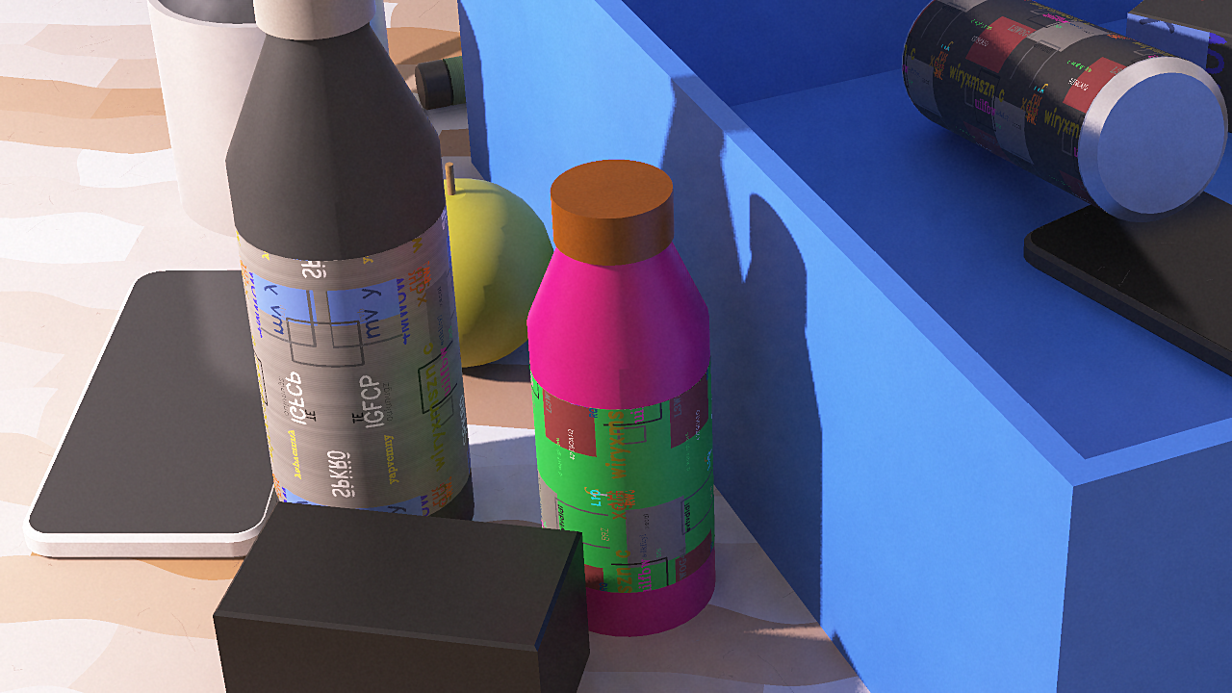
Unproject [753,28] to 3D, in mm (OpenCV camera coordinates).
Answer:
(51, -117, 837)

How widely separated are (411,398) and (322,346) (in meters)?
0.03

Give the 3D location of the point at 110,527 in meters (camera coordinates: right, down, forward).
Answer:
(-0.142, 0.051, 0.636)

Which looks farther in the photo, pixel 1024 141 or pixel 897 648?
pixel 1024 141

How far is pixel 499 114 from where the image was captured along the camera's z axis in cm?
77.7

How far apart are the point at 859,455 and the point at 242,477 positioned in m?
0.20

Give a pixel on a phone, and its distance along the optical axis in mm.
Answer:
(164, 432), 675 mm

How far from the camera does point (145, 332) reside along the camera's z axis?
0.72 meters

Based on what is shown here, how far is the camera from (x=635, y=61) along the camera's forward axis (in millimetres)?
632

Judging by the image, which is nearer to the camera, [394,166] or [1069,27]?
[394,166]

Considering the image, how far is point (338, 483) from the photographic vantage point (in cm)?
61.0

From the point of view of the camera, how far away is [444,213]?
59.3cm

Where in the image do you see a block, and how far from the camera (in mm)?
[403, 606], 548 mm

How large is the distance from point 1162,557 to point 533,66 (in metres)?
0.32

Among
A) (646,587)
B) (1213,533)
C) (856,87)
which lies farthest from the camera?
(856,87)

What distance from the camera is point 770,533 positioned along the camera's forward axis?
62.0 centimetres

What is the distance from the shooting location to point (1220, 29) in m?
0.80

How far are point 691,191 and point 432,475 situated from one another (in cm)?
10.5

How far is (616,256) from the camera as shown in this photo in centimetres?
54.6
